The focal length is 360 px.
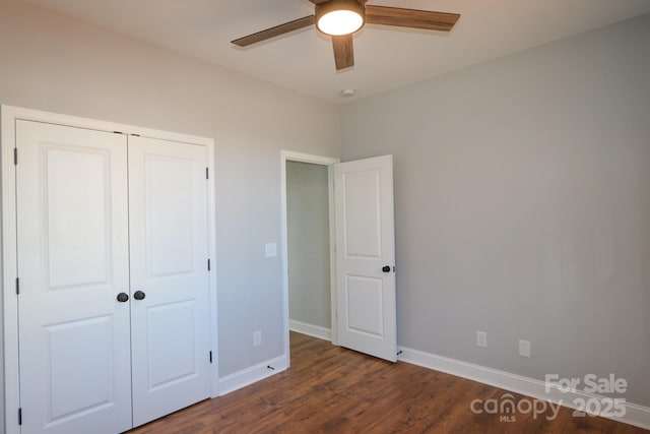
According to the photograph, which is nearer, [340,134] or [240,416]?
[240,416]

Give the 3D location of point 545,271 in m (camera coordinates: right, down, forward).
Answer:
(1.75, 0.43, 2.82)

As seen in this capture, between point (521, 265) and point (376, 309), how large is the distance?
1.44m

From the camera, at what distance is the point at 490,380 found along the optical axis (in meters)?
3.09

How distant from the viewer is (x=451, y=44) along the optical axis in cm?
278

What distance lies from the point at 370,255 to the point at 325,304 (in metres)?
1.07

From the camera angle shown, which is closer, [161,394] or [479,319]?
[161,394]

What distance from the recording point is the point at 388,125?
3.78 m

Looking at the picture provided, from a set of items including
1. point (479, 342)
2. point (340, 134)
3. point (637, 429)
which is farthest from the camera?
point (340, 134)

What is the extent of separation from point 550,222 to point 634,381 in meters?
1.21

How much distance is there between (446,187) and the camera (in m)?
3.37

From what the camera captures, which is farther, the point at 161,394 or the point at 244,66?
the point at 244,66

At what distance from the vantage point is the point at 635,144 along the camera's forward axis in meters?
2.46

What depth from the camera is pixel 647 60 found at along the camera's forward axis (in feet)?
7.93

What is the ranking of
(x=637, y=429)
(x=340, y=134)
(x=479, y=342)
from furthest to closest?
(x=340, y=134) → (x=479, y=342) → (x=637, y=429)

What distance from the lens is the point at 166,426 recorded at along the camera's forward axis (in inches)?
99.6

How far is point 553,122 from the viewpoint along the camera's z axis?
2.78 meters

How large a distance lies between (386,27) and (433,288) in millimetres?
2321

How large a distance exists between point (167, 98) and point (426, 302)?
293 cm

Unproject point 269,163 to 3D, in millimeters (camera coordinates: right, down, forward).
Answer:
(-532, -517, 3428)

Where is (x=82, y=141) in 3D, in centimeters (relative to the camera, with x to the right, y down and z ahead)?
(-157, -49, 232)

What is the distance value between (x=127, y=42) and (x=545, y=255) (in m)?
3.53

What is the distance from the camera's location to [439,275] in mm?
3422
